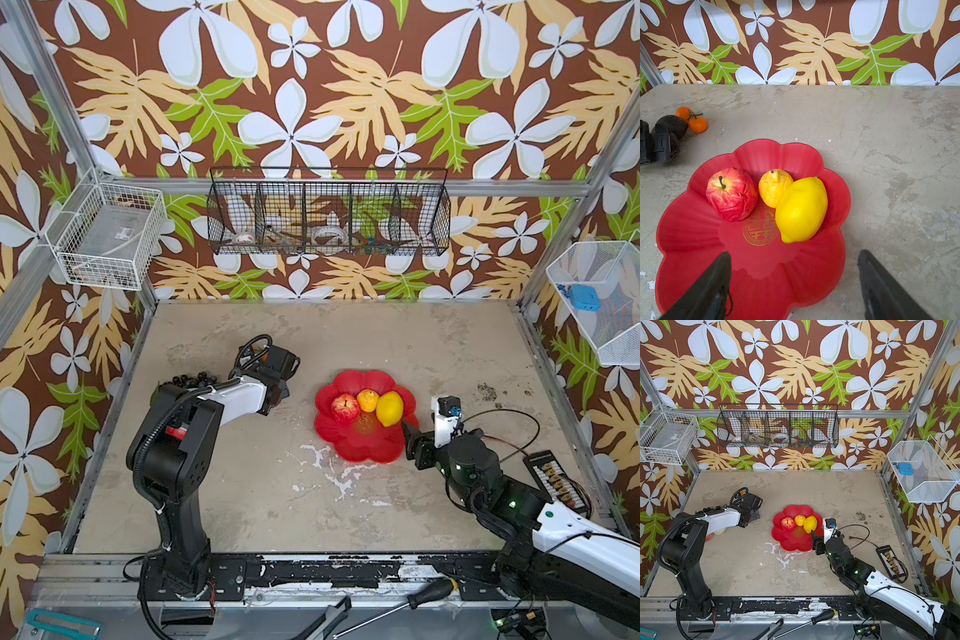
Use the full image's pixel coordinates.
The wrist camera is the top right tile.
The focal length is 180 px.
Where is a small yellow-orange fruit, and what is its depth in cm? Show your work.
Location: (774, 187)
Opposite edges: (763, 200), (784, 170)
Span in the image = √((784 − 763)² + (200 − 170)²) = 37 px
Actual span ≈ 5.3 cm
Distance from the camera = focal length × actual span / span in the image = 180 × 5.3 / 37 = 25.8 cm
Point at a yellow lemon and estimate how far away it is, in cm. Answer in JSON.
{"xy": [801, 209], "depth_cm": 21.6}
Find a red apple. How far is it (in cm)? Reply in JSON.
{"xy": [732, 198], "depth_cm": 24.0}
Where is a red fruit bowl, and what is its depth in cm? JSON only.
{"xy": [692, 230], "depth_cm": 26.0}
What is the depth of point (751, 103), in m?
0.517
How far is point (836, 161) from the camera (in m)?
0.338
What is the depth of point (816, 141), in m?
0.380
